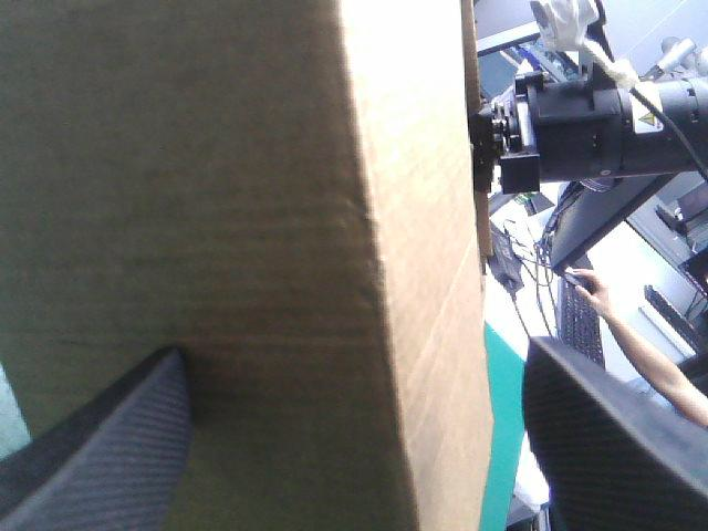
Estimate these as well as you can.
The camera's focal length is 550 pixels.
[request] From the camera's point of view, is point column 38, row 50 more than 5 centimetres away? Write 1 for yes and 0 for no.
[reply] 1
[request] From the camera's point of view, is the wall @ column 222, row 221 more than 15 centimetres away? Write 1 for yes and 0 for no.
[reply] 0
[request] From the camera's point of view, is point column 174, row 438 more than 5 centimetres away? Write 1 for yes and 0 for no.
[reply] 1
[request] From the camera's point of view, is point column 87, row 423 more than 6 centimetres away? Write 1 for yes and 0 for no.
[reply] 1
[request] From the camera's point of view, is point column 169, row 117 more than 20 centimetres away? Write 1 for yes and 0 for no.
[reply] 0
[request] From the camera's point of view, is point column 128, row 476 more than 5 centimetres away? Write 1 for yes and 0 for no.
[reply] 1
